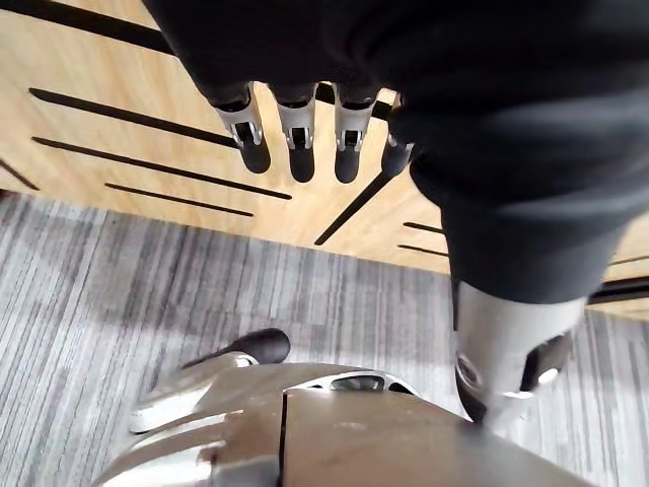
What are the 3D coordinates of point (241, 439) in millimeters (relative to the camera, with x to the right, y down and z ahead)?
(-38, 78, 129)

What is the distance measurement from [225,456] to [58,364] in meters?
0.655

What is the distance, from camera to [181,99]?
0.990 feet

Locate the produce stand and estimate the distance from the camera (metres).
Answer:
(121, 101), 0.314 metres

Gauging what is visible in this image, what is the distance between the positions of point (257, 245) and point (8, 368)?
495 mm

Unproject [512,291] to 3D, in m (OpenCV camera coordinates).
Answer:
(0.042, 0.009, 0.072)

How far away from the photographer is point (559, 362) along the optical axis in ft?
0.276

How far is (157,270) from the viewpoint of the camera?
63.5 centimetres

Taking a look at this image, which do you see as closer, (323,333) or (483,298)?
(483,298)

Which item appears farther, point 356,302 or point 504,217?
point 356,302

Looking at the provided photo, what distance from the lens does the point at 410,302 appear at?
2.584 ft

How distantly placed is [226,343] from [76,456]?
30.8cm

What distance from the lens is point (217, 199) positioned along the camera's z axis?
0.533 m

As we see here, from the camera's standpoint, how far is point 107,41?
0.250 meters

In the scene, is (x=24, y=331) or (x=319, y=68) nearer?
(x=319, y=68)

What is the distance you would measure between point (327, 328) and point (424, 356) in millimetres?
262

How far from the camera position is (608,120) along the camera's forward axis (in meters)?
0.047

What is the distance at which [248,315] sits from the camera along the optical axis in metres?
0.660
